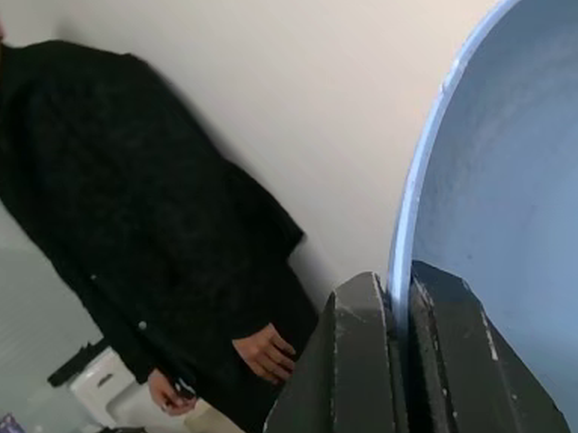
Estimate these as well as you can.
- Euclidean point (142,116)–point (539,47) (mm): 941
- depth to the person at (116,237) (mm): 1034
- larger camera distance point (417,373) or point (542,21): point (542,21)
- point (539,47) distance to camera (mm): 129
